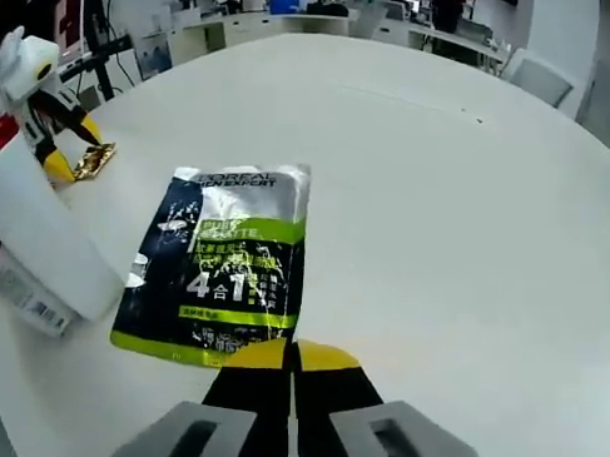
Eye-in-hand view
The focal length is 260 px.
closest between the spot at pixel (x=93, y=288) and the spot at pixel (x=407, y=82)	the spot at pixel (x=93, y=288)
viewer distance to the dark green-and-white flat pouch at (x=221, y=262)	14.8 cm
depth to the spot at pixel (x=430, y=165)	22.0 cm
